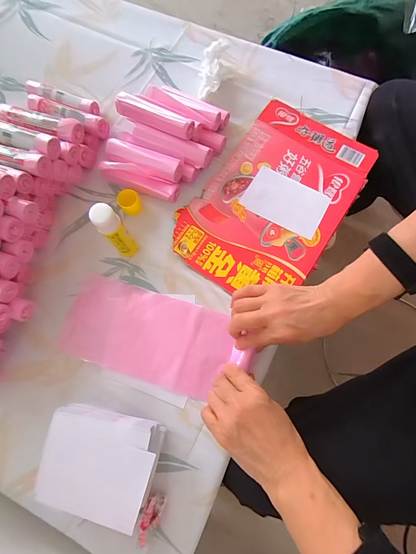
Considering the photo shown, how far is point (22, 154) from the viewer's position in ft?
1.189

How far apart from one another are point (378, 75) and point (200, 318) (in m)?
0.766

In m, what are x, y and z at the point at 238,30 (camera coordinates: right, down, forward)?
(0.120, -0.977, 1.148)

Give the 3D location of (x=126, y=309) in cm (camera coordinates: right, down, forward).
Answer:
(-11.2, 4.5, 40.1)

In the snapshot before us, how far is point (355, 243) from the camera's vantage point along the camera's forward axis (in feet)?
2.926

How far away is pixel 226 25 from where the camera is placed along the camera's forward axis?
1.150m

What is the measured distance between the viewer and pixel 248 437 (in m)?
0.277

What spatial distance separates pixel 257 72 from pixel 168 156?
246 mm

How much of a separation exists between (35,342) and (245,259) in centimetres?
30.7

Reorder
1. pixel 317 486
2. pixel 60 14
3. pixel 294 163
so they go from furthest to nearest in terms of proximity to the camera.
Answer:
1. pixel 60 14
2. pixel 294 163
3. pixel 317 486

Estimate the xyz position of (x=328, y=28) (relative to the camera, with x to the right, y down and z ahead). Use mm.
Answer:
(234, -482, 562)

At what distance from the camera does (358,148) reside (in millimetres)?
461

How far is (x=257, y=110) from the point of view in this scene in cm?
48.6

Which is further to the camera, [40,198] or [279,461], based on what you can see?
[40,198]

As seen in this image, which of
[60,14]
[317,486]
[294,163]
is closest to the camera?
[317,486]

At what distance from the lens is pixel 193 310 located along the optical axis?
1.315ft

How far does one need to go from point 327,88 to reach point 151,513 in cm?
66.3

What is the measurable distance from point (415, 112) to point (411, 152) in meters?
0.055

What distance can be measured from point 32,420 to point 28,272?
19.2 cm

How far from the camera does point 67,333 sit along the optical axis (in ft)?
1.275

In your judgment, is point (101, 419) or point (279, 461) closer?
point (279, 461)

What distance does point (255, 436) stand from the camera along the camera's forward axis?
278 mm

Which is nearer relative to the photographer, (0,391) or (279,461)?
(279,461)
